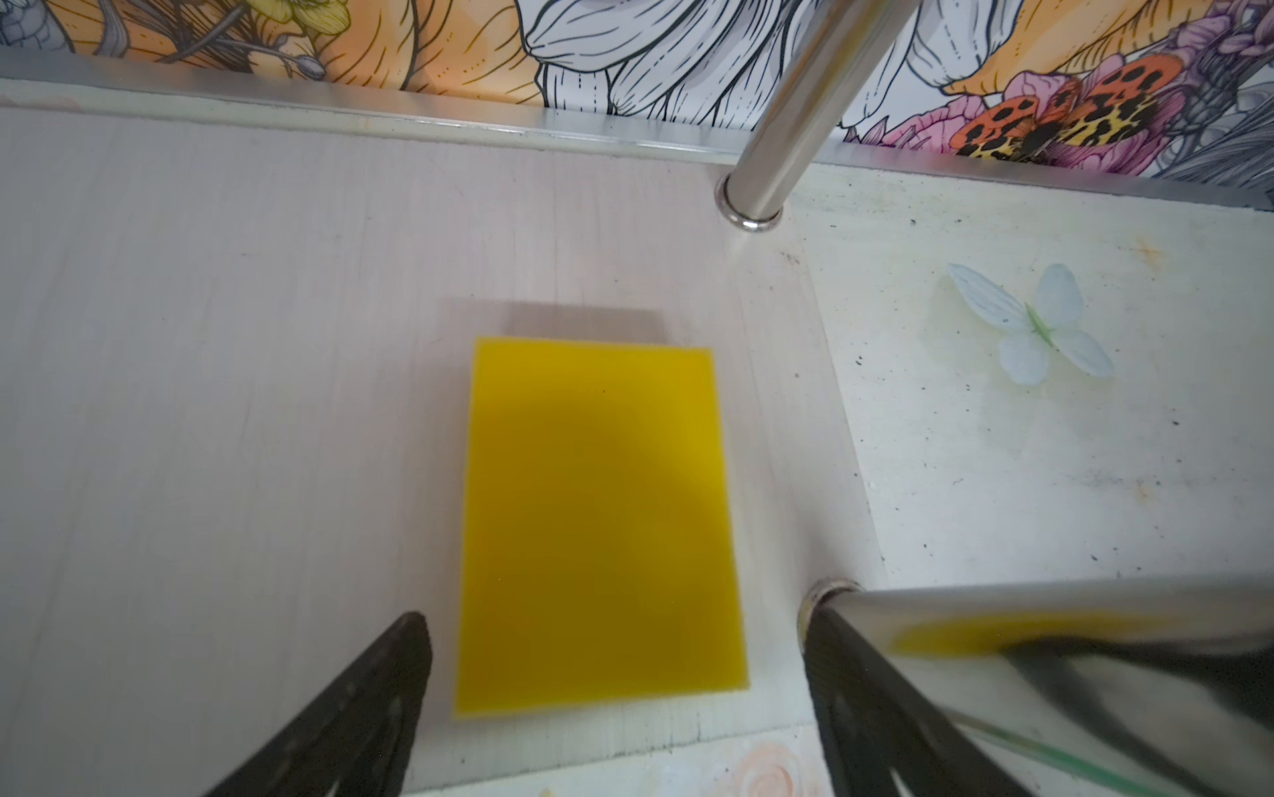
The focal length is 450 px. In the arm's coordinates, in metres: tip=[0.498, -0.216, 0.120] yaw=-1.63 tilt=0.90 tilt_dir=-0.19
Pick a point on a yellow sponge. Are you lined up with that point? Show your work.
Yellow sponge: at (593, 525)
Spot straight below the gripper: (607, 638)
Error right in the picture ≈ -0.004 m
Error up in the picture ≈ 0.024 m
Picture right, in the arm's axes = (cos(yaw), sin(yaw)) = (cos(-1.63), sin(-1.63)) = (-0.059, -0.998)
Picture up, in the arm's axes = (-sin(yaw), cos(yaw)) = (0.998, -0.059)
Move = error right × picture right + error up × picture up = -0.004 × (-0.059, -0.998) + 0.024 × (0.998, -0.059) = (0.024, 0.003) m
Target = tip + move = (0.498, -0.216) + (0.024, 0.003) = (0.522, -0.213) m
Length of the move = √(0.024² + 0.003²) = 0.024 m
Lined up (within 0.02 m)? 0.024 ≥ 0.02, so no
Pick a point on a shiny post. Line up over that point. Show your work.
Shiny post: at (1000, 614)
Spot straight below the gripper: (607, 638)
Error right in the picture ≈ 0.073 m
Error up in the picture ≈ 0.004 m
Picture right, in the arm's axes = (cos(yaw), sin(yaw)) = (cos(-1.63), sin(-1.63)) = (-0.059, -0.998)
Picture up, in the arm's axes = (-sin(yaw), cos(yaw)) = (0.998, -0.059)
Move = error right × picture right + error up × picture up = 0.073 × (-0.059, -0.998) + 0.004 × (0.998, -0.059) = (0.000, -0.073) m
Target = tip + move = (0.498, -0.216) + (0.000, -0.073) = (0.498, -0.289) m
Length of the move = √(0.000² + (-0.073)²) = 0.073 m
Lined up already (within 0.02 m)? 0.073 ≥ 0.02, so no
